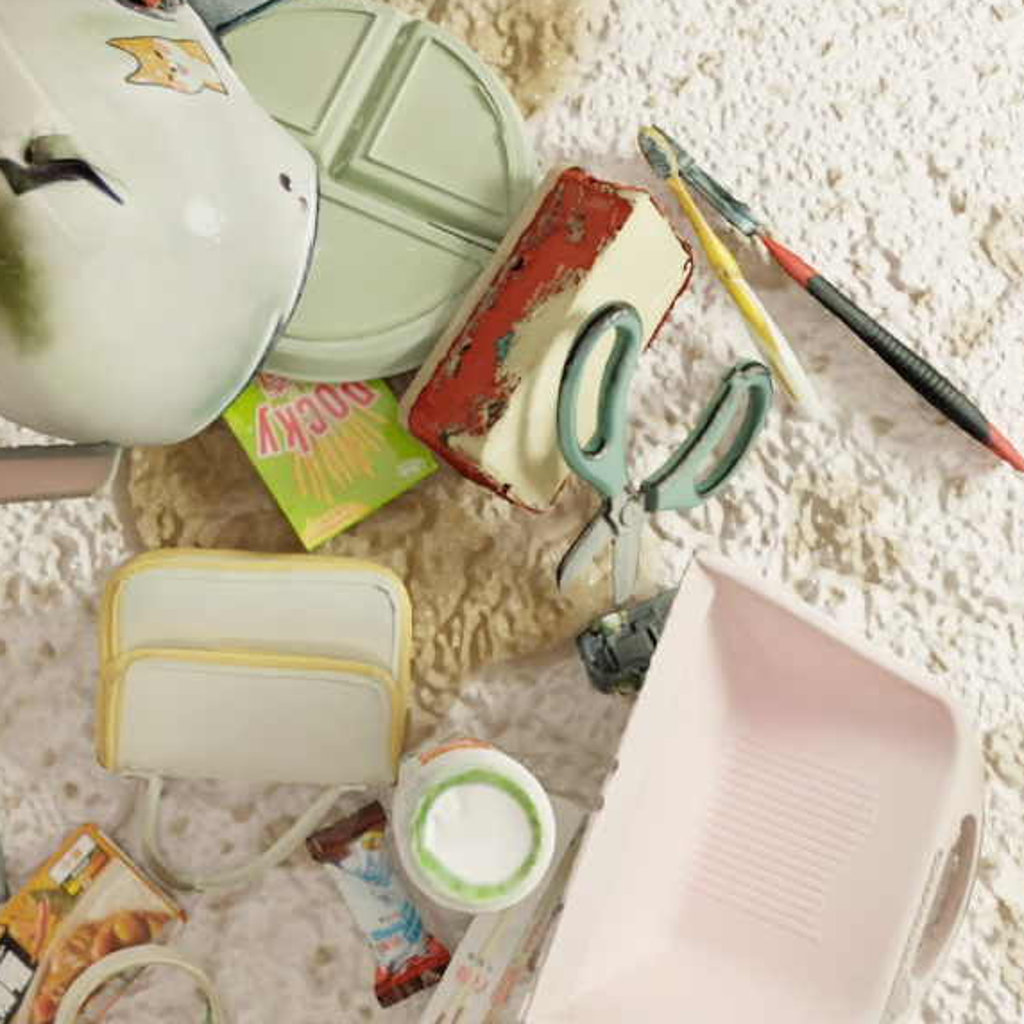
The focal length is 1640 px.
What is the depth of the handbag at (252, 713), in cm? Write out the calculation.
Opposite edges: (243, 551), (243, 886)
Real size ≈ 17.5 cm
Apparent size = 886 − 551 = 335 px
Distance from the camera = focal length × real size / apparent size = 1640 × 17.5 / 335 = 85.7 cm
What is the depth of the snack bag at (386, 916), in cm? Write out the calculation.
Opposite edges: (341, 816), (422, 992)
Real size ≈ 10.0 cm
Apparent size = √((422 − 341)² + (992 − 816)²) = 194 px
Distance from the camera = focal length × real size / apparent size = 1640 × 10.0 / 194 = 84.5 cm
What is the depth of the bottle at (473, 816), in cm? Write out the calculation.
Opposite edges: (471, 737), (471, 914)
Real size ≈ 8.4 cm
Apparent size = 914 − 737 = 177 px
Distance from the camera = focal length × real size / apparent size = 1640 × 8.4 / 177 = 77.8 cm
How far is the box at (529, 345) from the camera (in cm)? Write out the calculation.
Opposite edges: (640, 189), (462, 475)
Real size ≈ 17.4 cm
Apparent size = √((640 − 462)² + (475 − 189)²) = 337 px
Distance from the camera = focal length × real size / apparent size = 1640 × 17.4 / 337 = 84.7 cm
